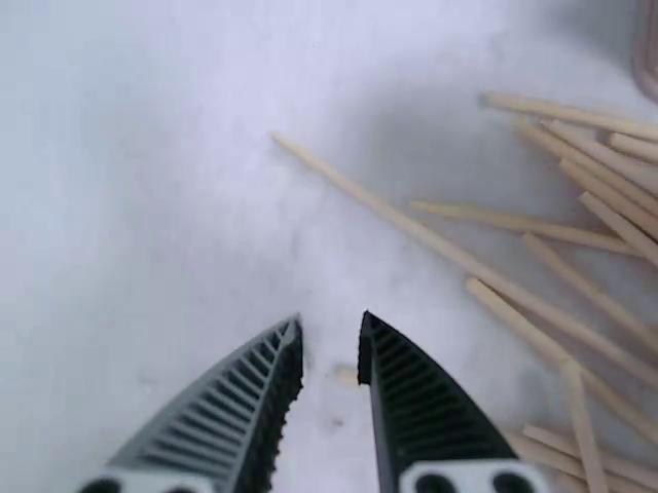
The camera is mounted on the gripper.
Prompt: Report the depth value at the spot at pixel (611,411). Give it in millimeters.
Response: The camera sees the spot at pixel (611,411) at a depth of 149 mm.

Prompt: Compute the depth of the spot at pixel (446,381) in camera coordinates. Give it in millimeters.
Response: The distance between the lens and the spot at pixel (446,381) is 105 mm.

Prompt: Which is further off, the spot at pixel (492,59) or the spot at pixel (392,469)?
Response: Given the spot at pixel (492,59) and the spot at pixel (392,469), the farther one from the lens is the spot at pixel (492,59).

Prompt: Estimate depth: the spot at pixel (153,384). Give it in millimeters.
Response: Seen from the camera, the spot at pixel (153,384) lies at a depth of 173 mm.

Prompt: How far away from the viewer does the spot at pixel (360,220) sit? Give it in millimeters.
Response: The depth of the spot at pixel (360,220) is 167 mm.

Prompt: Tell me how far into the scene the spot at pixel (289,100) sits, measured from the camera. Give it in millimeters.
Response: Relative to the camera, the spot at pixel (289,100) sits at a depth of 176 mm.

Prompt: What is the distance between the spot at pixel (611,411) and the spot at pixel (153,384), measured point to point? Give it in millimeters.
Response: Measured in 3D, the distance from the spot at pixel (611,411) to the spot at pixel (153,384) is 156 mm.

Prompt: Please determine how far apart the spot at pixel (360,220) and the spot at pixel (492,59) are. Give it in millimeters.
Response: The direct distance between the spot at pixel (360,220) and the spot at pixel (492,59) works out to 75 mm.

